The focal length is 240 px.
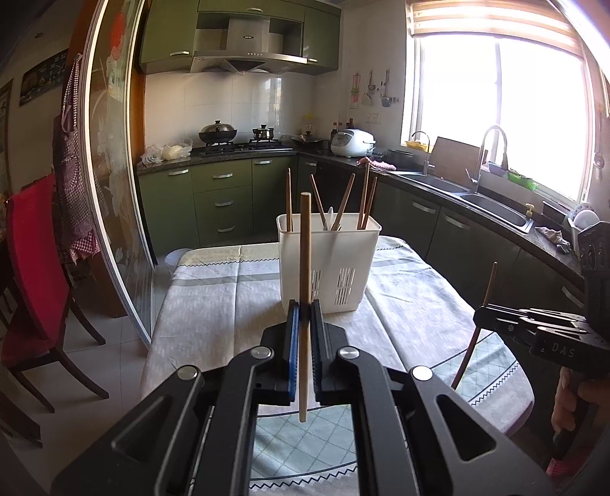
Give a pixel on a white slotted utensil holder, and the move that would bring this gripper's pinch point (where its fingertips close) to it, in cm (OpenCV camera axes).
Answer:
(329, 263), offset (3.7, -1.5, 20.0)

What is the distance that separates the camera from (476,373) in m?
0.258

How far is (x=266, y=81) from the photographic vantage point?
73.22 inches

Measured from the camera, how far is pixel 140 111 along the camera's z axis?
54.06 inches

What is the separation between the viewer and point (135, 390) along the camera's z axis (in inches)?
29.80

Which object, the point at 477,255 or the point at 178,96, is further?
the point at 178,96

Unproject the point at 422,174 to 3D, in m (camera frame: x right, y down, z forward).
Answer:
(0.772, -0.488, 1.317)

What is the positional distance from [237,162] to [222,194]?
26.5 centimetres

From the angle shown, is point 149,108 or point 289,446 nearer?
point 289,446

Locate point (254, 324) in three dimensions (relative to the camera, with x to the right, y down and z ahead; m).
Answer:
(-0.078, 0.121, 0.360)

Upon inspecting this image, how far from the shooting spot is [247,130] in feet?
6.614

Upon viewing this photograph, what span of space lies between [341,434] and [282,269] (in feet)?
0.765

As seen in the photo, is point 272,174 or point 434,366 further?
point 272,174

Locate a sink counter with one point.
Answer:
[458,191]

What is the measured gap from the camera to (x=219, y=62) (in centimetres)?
136.2

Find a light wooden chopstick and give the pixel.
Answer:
[304, 267]

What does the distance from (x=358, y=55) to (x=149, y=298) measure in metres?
2.574

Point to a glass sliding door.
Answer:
[114, 172]

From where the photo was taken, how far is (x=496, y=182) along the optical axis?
990 mm

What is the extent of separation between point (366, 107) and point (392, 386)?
2156 millimetres

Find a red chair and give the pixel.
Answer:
(34, 267)

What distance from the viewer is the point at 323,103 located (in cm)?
207.9
